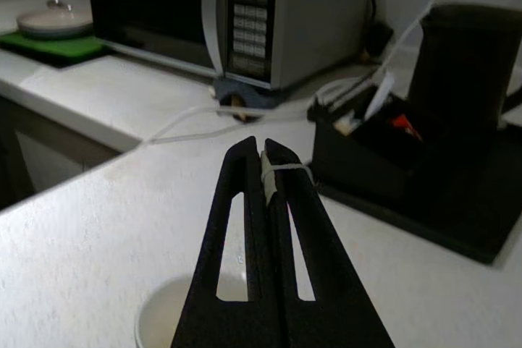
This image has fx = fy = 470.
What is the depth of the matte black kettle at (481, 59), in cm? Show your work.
Actual size ≈ 16.3 cm
Edge pixels: (472, 129), (489, 5)
Apparent size = sqrt((489 - 472)^2 + (129 - 5)^2) = 125 px
Distance from the camera = focal length * actual size / apparent size = 470 * 16.3 / 125 = 61.3 cm
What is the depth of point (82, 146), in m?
0.862
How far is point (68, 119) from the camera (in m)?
0.822
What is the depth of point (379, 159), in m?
0.509
